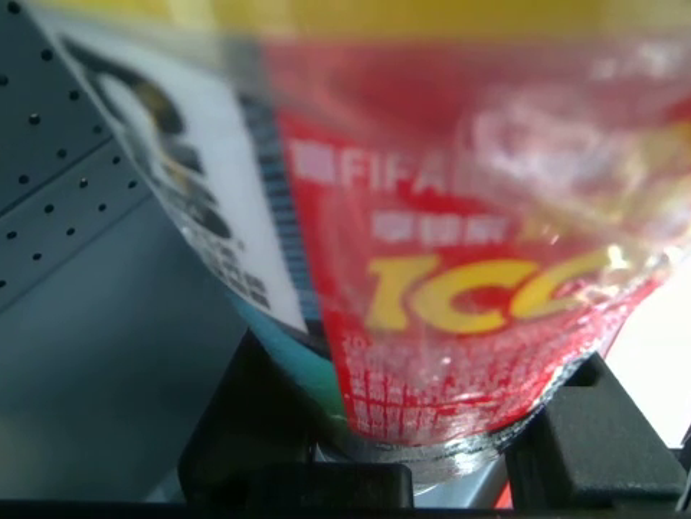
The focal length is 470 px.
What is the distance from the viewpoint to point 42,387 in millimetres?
265

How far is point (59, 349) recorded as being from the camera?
0.277 metres

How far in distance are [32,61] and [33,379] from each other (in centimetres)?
17.0

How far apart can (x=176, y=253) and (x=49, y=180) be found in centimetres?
8.1

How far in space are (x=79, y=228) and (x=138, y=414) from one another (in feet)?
0.419

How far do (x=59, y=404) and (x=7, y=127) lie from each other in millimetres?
149

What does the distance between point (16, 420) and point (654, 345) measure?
485 mm

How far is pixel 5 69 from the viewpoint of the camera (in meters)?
0.239

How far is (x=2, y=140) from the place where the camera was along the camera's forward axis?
25.2 cm

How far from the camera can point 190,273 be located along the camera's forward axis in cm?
30.3

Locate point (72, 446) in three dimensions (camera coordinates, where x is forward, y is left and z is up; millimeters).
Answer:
(248, 142, -97)

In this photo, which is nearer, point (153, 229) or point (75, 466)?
point (75, 466)

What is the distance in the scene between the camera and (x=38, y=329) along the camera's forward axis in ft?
0.931

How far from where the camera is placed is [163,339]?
0.279m

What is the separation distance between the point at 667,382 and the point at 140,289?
43.3 centimetres

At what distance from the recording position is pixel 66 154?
28.1cm

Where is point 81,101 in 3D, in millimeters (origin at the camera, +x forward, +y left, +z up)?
(275, 150, 90)

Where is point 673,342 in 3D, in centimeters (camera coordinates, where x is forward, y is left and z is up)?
(42.0, -30.2, -7.6)

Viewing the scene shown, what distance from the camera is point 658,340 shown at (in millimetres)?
419
